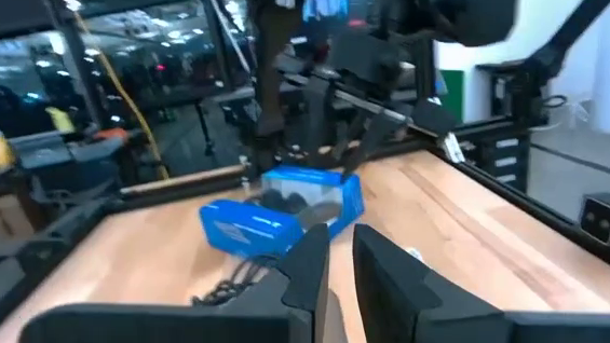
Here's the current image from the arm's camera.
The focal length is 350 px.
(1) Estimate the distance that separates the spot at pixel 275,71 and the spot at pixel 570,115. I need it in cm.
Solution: They're about 343.0 centimetres apart.
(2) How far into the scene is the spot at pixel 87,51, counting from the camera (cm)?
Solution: The depth is 327.7 centimetres.
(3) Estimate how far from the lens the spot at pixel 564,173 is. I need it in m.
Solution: Looks like 2.314 metres.
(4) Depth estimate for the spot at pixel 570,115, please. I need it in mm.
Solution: 3042 millimetres from the camera.
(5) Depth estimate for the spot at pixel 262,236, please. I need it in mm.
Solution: The depth is 443 millimetres.
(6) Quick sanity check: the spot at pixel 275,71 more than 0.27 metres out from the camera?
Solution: Yes.
